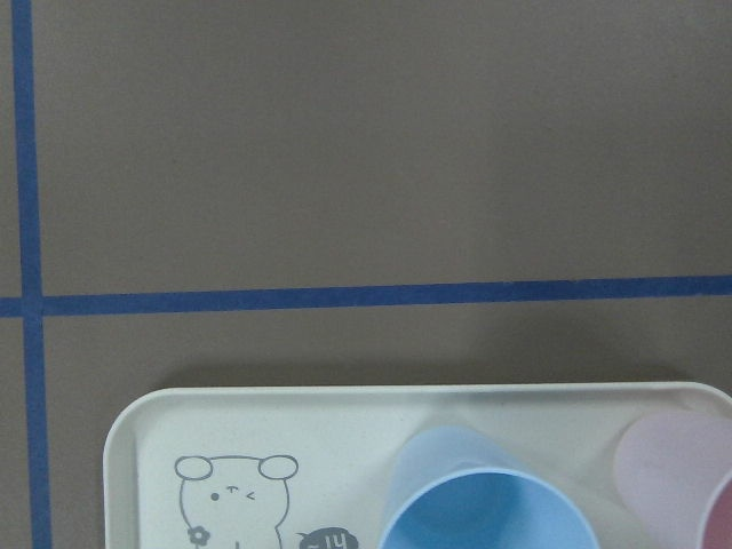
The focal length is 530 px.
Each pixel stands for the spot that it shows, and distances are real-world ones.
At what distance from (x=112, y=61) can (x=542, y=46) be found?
21.2 cm

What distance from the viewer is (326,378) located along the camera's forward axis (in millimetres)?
261

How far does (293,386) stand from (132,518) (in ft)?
0.331

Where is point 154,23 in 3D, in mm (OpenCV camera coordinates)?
(-104, -125, 261)

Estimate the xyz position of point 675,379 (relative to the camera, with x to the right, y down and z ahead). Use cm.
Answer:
(15.2, 5.0, 26.1)

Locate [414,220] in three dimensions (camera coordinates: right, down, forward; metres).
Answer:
(0.024, -0.028, 0.261)

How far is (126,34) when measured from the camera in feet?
0.858

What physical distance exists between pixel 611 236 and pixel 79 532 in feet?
0.985

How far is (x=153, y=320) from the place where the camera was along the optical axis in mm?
262

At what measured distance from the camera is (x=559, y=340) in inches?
10.28

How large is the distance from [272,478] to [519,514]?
0.116 m

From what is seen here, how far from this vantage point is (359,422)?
25.9 cm

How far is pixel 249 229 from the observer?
10.30 inches

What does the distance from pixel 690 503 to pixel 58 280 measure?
0.936ft

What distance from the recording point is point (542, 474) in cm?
25.8

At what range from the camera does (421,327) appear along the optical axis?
261 mm

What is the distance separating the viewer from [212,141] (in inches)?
10.30

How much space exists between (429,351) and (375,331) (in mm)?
28
